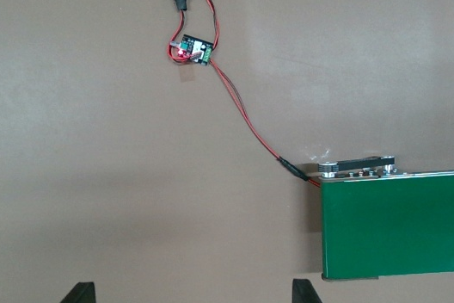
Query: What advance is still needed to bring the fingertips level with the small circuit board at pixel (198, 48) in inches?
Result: Around 14.4 inches
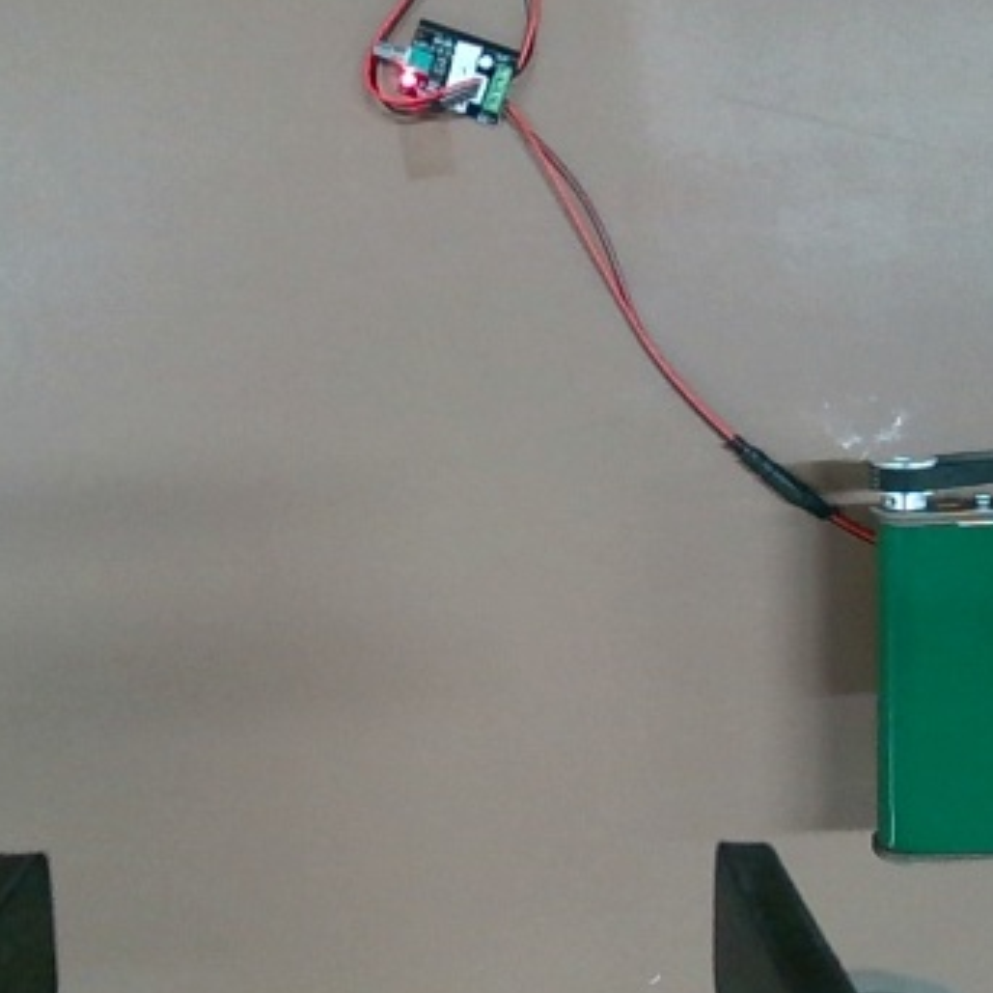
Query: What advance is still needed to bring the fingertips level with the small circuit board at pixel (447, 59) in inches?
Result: Around 14.4 inches
